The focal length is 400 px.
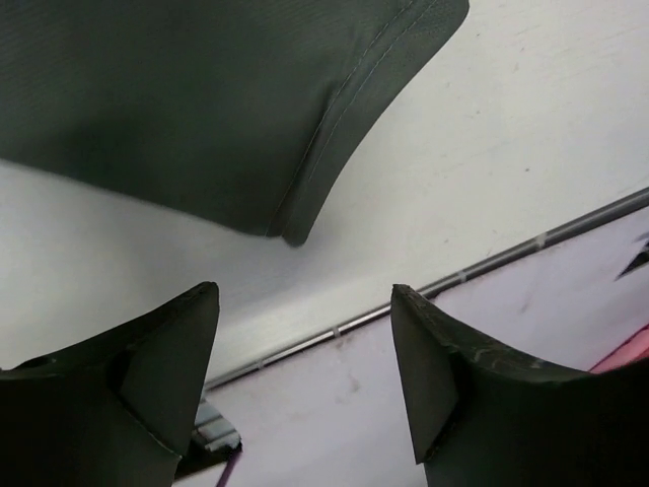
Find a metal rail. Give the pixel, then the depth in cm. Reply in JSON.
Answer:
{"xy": [487, 265], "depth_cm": 27.7}

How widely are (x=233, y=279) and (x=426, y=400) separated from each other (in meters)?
0.122

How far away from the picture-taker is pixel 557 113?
0.674 ft

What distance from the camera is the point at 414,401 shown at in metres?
0.111

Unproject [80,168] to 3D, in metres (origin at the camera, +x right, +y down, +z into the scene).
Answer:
(-0.081, -0.027, 0.134)

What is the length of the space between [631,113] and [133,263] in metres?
0.281

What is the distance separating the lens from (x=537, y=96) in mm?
193

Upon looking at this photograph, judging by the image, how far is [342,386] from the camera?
31.1 centimetres

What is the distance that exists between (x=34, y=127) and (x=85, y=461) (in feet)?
0.335

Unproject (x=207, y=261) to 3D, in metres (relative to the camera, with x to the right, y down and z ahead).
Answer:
(-0.050, 0.006, 0.184)

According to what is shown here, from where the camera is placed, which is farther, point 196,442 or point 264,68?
point 196,442

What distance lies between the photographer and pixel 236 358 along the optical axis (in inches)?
9.50

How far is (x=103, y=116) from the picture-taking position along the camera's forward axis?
0.126 metres

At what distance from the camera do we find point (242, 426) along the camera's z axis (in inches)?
11.59

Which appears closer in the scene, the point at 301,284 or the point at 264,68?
the point at 264,68

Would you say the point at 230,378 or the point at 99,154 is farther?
the point at 230,378

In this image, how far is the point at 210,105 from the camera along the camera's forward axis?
13.6 centimetres

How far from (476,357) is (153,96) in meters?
0.120
